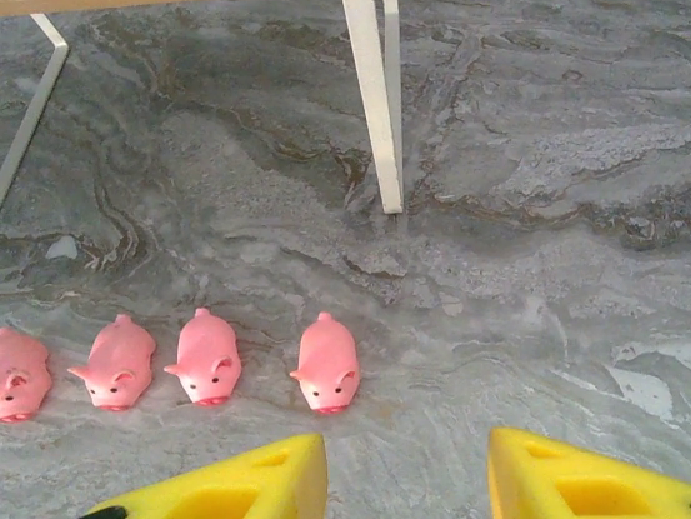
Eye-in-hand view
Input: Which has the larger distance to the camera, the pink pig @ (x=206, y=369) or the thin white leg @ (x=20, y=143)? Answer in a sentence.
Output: Ranking the pink pig @ (x=206, y=369) and the thin white leg @ (x=20, y=143) by depth, the farther comes out as the thin white leg.
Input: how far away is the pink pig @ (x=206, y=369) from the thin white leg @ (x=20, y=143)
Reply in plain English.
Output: Straight-line distance, the thin white leg @ (x=20, y=143) to the pink pig @ (x=206, y=369): 0.267m.
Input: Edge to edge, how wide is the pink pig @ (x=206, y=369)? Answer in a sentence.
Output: A grasp on the pink pig @ (x=206, y=369) requires a jaw opening of about 0.035m.
